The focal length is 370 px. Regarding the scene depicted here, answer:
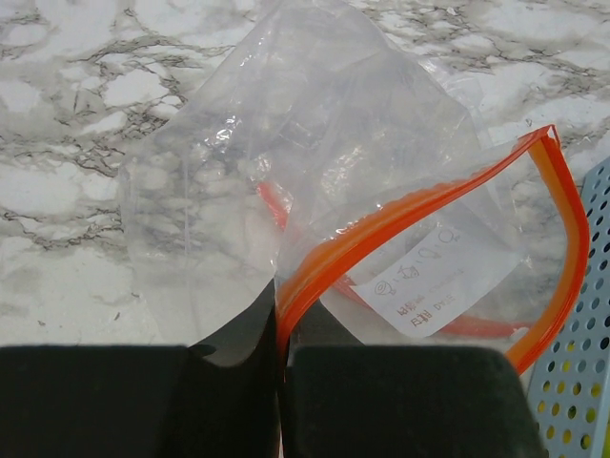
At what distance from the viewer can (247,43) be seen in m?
0.372

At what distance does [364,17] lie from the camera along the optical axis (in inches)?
15.35

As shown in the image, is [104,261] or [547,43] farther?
[547,43]

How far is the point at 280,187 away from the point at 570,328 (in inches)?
9.59

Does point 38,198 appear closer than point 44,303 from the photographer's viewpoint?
No

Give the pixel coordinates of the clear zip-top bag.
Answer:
(324, 162)

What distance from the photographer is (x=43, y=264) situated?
29.1 cm

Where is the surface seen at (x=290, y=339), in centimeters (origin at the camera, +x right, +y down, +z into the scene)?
(-0.4, 2.4, 8.4)

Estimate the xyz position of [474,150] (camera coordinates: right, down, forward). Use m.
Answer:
(0.156, -0.079, 0.351)

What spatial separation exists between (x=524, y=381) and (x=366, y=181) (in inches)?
7.90

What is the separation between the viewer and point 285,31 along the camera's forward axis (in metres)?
0.380

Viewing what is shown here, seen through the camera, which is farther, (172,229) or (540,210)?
(540,210)

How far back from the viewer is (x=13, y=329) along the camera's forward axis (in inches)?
10.82

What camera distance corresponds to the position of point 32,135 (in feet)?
1.068

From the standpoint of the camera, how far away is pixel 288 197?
324 millimetres

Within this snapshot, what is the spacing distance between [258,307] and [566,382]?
0.236 metres

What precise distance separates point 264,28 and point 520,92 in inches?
10.52

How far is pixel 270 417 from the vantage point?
63 millimetres
